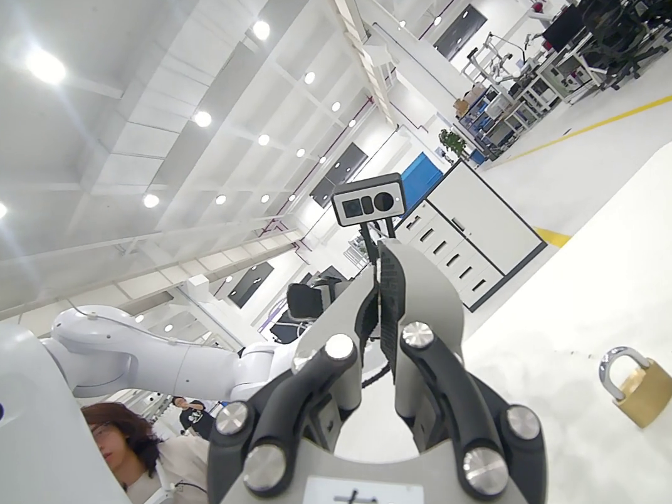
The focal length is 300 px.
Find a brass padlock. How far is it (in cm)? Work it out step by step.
Location: (640, 384)
Opposite edges: (614, 402), (655, 361)
Span in the image = sqrt((655 - 614)^2 + (402 - 361)^2) = 58 px
Physical span ≈ 4.3 cm
Depth = focal length * physical span / span in the image = 300 * 4.3 / 58 = 22.2 cm
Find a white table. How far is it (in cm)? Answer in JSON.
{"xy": [651, 231], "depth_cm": 35.6}
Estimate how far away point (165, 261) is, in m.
4.878
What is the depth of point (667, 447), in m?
0.195
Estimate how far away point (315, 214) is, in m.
6.454
